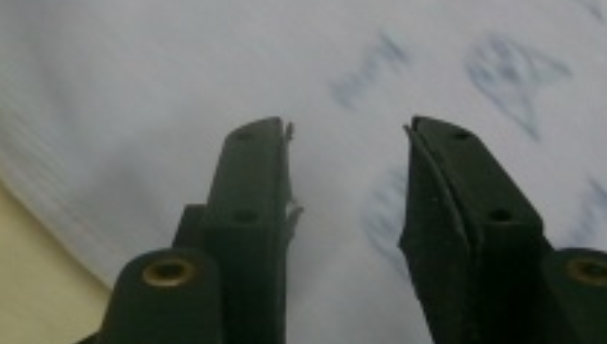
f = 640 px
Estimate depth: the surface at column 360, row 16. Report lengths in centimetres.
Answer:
18.6 centimetres.
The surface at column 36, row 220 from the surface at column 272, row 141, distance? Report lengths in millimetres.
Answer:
68 millimetres.
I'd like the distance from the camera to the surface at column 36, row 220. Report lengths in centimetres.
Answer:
13.7 centimetres.
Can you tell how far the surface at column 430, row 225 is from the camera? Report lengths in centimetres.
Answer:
8.9 centimetres.
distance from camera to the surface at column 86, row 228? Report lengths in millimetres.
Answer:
135 millimetres.
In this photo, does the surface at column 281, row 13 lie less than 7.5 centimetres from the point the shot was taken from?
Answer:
Nope.
